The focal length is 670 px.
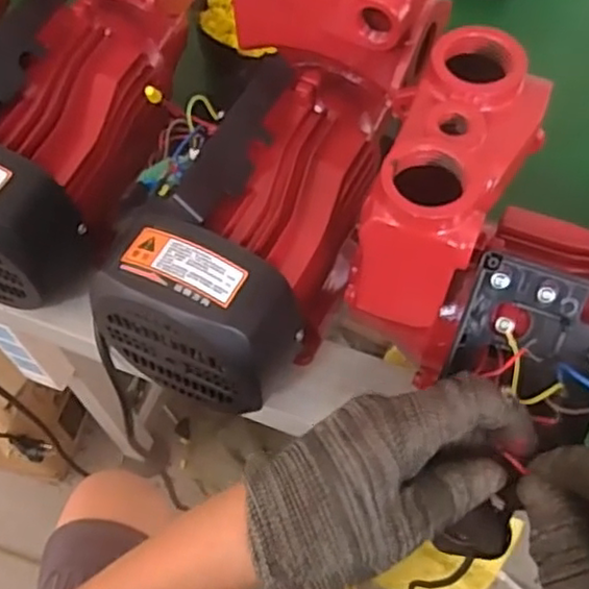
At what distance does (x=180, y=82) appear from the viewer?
0.585 meters

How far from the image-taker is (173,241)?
1.188 ft

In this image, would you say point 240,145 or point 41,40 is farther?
point 41,40

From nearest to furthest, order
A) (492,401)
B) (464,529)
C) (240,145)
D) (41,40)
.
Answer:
(492,401)
(464,529)
(240,145)
(41,40)

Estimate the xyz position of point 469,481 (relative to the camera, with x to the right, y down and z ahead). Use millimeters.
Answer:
(82, 88, 310)

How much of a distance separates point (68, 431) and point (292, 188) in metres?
0.881

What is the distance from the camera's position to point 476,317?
0.355 meters

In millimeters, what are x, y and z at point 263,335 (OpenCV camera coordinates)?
(-17, 22, 363)

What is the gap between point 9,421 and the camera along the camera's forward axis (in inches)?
37.34

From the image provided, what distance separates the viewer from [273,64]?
40.6 cm

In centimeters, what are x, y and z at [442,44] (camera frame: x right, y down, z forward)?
(6.7, -11.3, 31.3)

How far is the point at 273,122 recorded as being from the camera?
0.406m

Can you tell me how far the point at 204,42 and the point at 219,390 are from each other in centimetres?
33.6

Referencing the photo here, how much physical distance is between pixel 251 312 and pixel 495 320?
0.429 ft

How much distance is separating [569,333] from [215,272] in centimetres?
18.7

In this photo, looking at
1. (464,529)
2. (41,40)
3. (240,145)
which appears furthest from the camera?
(41,40)

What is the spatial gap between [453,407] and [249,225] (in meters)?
0.157

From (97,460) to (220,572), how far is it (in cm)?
97.1

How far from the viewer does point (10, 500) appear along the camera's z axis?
117.9 centimetres

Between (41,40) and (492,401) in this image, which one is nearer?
(492,401)

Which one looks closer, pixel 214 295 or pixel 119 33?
pixel 214 295

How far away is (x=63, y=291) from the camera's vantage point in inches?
17.97

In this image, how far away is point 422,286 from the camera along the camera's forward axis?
0.317 meters
